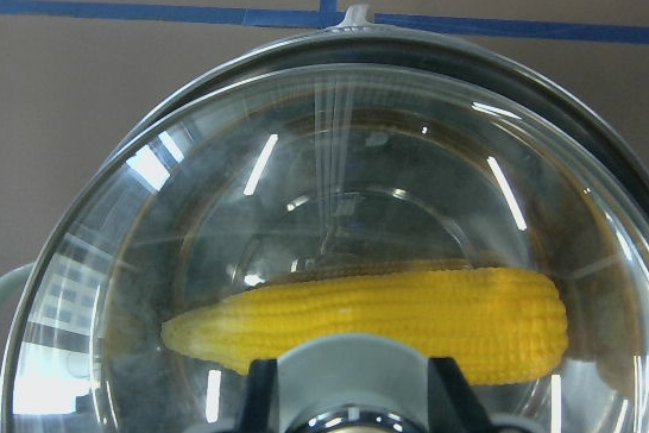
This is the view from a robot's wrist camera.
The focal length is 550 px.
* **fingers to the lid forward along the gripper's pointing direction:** 10.3 cm.
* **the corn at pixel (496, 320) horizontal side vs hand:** Right.
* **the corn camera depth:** 22.8 cm.
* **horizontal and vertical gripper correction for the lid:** Right 1.2 cm / up 6.6 cm.
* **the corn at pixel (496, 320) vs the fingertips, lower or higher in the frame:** Higher.
